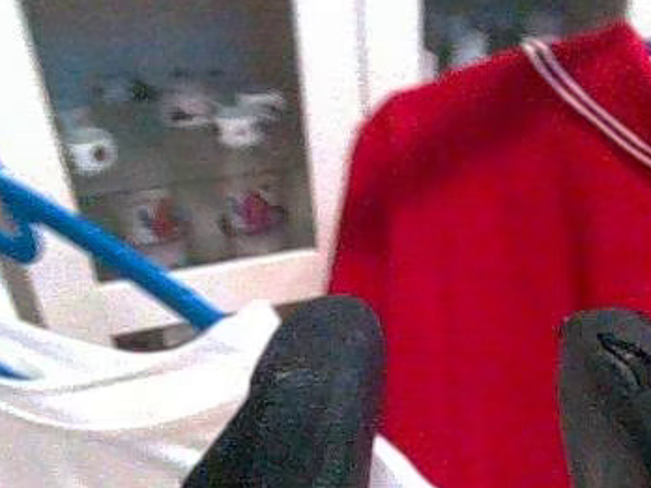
Prompt: Tell me how far into the scene the surface at (x=577, y=344) sits, measured from the camera.
Response: The distance from the camera to the surface at (x=577, y=344) is 9 centimetres.

Prompt: Can you estimate how far the surface at (x=339, y=354) is from the surface at (x=577, y=344)?
Response: In the real scene, the surface at (x=577, y=344) and the surface at (x=339, y=354) are separated by 3 centimetres, point to point.

Prompt: Could you estimate how far the surface at (x=75, y=152) is from the camera?
Response: The camera sees the surface at (x=75, y=152) at a depth of 85 centimetres.

Prompt: How far is the surface at (x=285, y=436) from where the picture was taken?
Response: From the lens, the surface at (x=285, y=436) is about 7 centimetres away.

Prompt: Distance to the surface at (x=352, y=42) exceeds distance to the surface at (x=380, y=244) by how much?
Response: The offset in depth of the surface at (x=352, y=42) relative to the surface at (x=380, y=244) is 42 centimetres.

Prompt: Is distance camera to the surface at (x=171, y=120) smaller than 170 centimetres?
Response: Yes.

